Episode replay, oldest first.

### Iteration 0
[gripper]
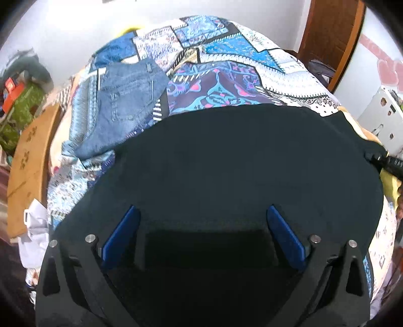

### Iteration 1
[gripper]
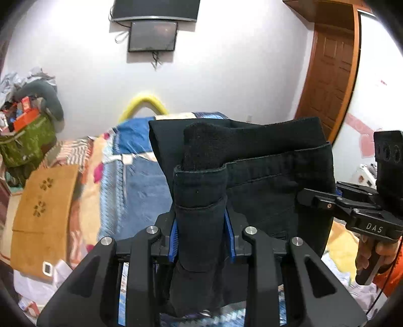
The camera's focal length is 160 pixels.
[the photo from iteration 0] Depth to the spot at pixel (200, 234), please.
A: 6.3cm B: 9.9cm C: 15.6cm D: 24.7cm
B
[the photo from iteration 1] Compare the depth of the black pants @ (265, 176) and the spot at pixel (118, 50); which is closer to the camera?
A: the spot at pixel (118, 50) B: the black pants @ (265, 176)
B
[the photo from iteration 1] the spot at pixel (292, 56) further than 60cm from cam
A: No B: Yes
B
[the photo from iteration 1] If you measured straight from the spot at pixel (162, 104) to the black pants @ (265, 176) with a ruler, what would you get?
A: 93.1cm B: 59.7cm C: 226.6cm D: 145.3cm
D
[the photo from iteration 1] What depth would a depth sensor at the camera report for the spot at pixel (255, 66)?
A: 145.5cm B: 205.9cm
A
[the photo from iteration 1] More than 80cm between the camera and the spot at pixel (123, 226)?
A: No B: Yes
A
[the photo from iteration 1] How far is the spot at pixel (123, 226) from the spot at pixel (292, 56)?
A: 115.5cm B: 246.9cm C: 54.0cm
B
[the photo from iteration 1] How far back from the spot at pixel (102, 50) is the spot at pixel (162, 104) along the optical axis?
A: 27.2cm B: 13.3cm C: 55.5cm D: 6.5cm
C
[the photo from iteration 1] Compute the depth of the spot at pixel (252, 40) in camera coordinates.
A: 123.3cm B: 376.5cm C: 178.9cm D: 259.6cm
A
